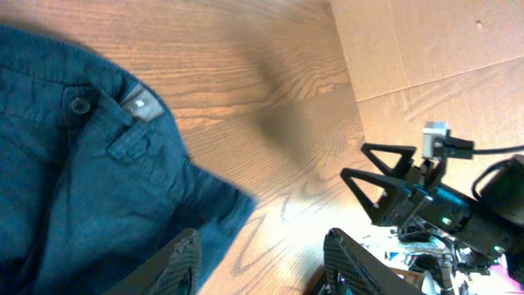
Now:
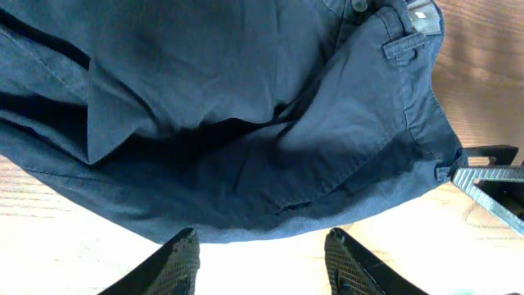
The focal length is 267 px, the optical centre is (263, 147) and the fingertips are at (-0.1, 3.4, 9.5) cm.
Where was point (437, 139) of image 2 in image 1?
[213, 194]
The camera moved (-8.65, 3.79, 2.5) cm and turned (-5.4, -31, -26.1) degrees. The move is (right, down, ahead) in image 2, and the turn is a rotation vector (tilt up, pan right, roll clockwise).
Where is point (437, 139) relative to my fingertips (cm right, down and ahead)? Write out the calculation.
In image 1: (213, 194)
Lens distortion: small
Corrected for the turn = (213, 194) rotated by (5.4, 31, 26.1) degrees = (346, 176)
Parallax in x = 346 − 437 = -91 px
Pixels from centre = 346 − 263 = 83 px
Depth = (focal length × move right − pixels from centre × move ahead) / parallax = (267 × (-8.65) − 83 × 2.5) / (-91) = (-2309.55 − 207.5) / (-91) = -2517.05 / (-91) = 27.7 cm
Right of the camera ≈ 18.3 cm
Down from the camera ≈ -0.9 cm
Offset = (right, down, depth) − fingertips = (18.3, -0.9, 27.7) − (-0.1, 3.4, 9.5) = (18.4, -4.3, 18.2) cm
Between the fingers? no
